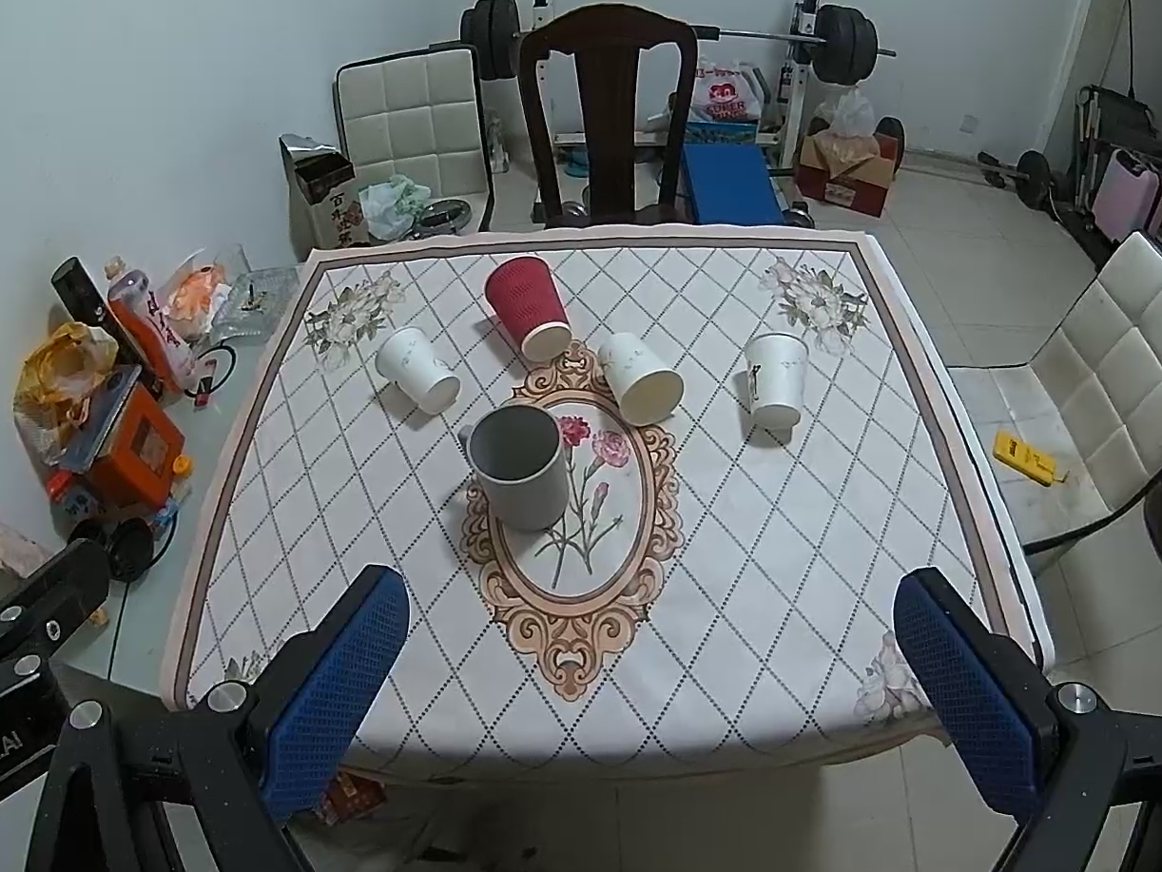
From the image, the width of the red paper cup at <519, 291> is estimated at 2.9in.
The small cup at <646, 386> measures 2.5in across.
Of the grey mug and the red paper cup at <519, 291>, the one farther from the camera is the red paper cup.
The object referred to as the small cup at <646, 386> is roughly 4.0in long.
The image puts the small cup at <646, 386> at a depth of 23.5in.
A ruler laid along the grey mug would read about 4.7in.
